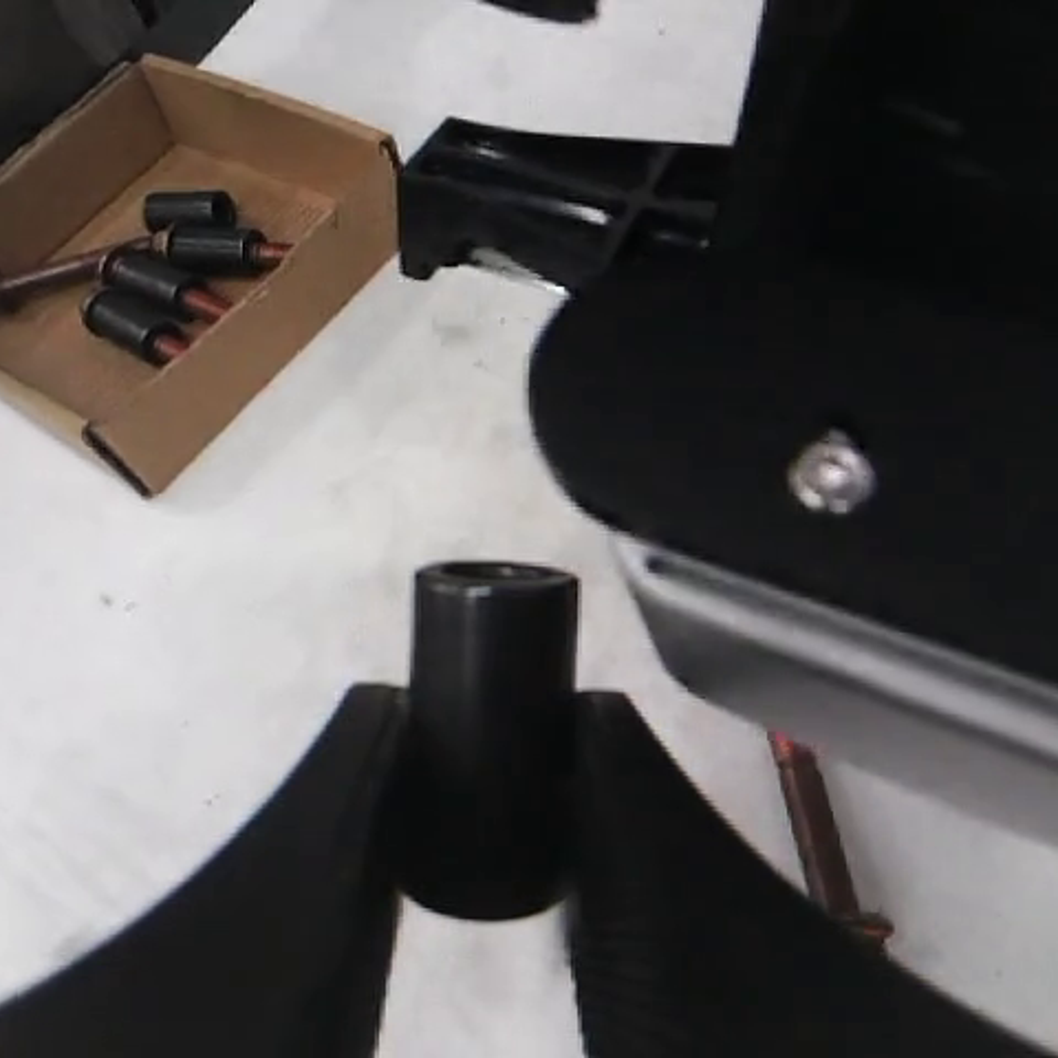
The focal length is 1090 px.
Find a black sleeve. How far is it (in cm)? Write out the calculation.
Position in the image: (497, 664)
Edges: (472, 920), (482, 563)
Size in pixels = sqrt((482 - 472)**2 + (920 - 563)**2) = 357 px
Actual size ~ 3.6 cm
Depth = focal length * actual size / size in pixels = 1090 * 3.6 / 357 = 11.0 cm
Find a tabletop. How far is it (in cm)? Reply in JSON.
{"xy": [38, 664], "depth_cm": 33.9}
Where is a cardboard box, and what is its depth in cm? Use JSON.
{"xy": [283, 305], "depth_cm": 37.3}
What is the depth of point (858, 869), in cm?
24.2
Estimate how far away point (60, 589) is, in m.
0.355
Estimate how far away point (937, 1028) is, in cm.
6.2
